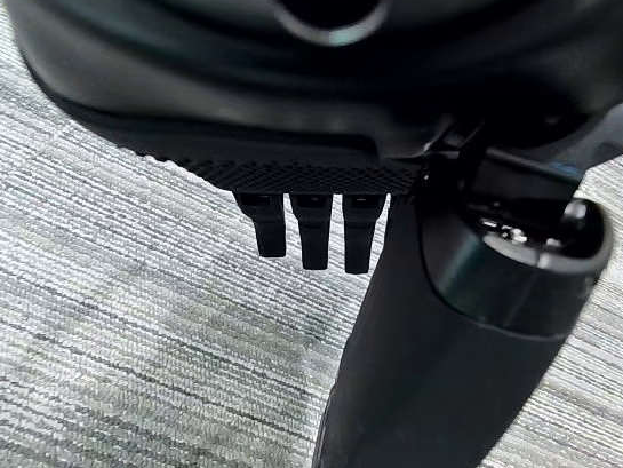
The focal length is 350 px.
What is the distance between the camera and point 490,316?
0.060 meters

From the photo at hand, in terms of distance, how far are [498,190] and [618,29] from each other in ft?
0.090

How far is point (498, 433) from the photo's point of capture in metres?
0.072

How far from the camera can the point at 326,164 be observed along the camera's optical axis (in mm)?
72

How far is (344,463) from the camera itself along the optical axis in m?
0.093

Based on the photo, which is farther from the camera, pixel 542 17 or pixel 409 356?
pixel 409 356

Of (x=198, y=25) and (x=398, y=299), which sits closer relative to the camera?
(x=198, y=25)

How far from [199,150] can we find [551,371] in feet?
0.911

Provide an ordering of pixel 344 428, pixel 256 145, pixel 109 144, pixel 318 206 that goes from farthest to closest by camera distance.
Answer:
pixel 109 144, pixel 318 206, pixel 344 428, pixel 256 145

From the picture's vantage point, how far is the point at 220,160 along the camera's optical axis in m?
0.074

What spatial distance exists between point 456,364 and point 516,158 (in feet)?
0.134

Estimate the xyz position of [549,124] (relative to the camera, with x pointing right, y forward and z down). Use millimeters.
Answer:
(41, 57, -19)

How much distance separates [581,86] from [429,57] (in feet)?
0.080

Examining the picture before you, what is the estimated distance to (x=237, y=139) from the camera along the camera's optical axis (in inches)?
2.54

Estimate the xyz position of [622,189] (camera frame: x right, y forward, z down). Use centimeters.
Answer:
(36.9, 38.2, -5.4)

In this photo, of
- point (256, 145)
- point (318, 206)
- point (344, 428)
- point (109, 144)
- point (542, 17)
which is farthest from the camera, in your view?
point (109, 144)

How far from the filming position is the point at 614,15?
4.1 cm

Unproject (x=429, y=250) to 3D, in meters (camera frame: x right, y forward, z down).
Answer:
(0.023, 0.066, 0.003)

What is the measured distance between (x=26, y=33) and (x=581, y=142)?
0.288ft

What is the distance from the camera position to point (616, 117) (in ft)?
0.188

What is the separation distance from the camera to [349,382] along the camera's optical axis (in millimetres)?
89

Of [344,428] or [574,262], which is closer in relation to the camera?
[574,262]
